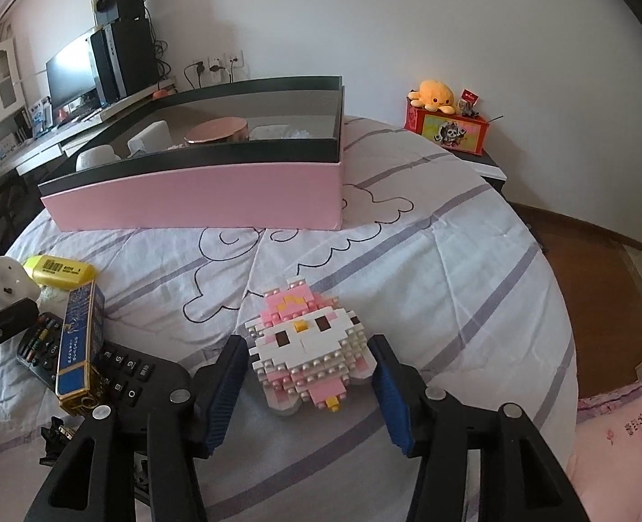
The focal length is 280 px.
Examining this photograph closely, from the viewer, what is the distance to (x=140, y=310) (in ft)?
0.426

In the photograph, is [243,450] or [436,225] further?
[436,225]

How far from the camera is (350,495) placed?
0.072 metres

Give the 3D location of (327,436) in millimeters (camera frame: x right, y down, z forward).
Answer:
(3, 64, 88)

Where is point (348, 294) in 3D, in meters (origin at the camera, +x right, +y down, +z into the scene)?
(0.014, 0.016, 0.136)

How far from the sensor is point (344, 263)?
0.150m

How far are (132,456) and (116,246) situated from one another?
0.545ft

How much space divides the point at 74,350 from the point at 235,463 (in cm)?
8.5

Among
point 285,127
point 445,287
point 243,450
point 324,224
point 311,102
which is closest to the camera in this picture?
point 243,450

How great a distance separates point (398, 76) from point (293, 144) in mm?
1175

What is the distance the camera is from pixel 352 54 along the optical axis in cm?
93.2

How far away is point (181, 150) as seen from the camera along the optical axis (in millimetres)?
139

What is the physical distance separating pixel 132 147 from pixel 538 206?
1904mm

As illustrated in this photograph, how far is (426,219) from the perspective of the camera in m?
0.176

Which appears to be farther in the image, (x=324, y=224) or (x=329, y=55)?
(x=329, y=55)

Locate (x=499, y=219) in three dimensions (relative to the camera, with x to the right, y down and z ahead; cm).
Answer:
(13.6, -3.2, 18.0)

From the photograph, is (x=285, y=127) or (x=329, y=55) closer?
(x=285, y=127)

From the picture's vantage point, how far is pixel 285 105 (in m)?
0.318

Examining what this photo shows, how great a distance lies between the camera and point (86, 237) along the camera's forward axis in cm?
17.7

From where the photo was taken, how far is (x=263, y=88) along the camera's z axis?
0.993ft

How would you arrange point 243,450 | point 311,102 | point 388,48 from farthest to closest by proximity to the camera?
1. point 388,48
2. point 311,102
3. point 243,450

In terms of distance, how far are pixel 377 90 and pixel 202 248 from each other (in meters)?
1.193

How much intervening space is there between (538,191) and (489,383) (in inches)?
68.46
